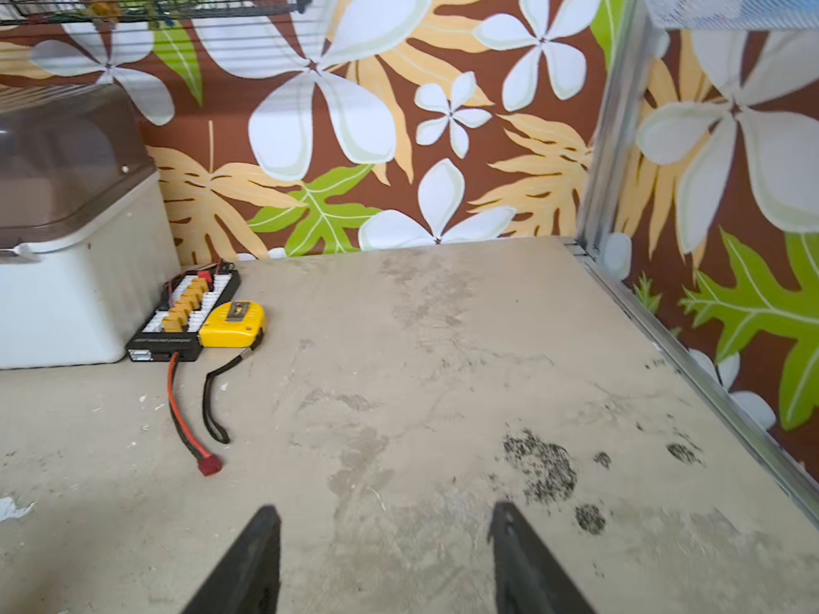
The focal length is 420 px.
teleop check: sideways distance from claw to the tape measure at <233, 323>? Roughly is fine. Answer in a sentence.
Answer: The lateral offset of the tape measure at <233, 323> from the gripper fingertips is 15 centimeters left.
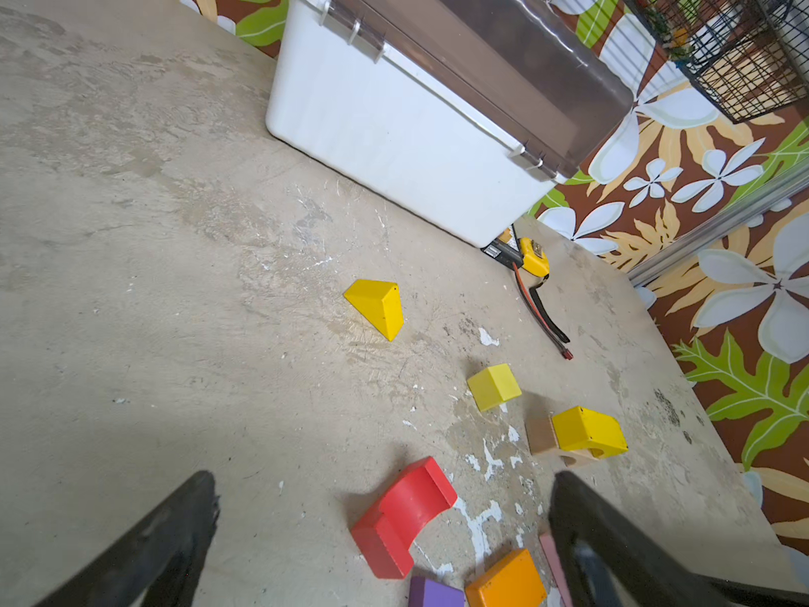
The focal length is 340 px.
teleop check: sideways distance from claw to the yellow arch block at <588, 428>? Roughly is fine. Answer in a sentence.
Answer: The lateral offset of the yellow arch block at <588, 428> from the gripper fingertips is 18 centimeters right.
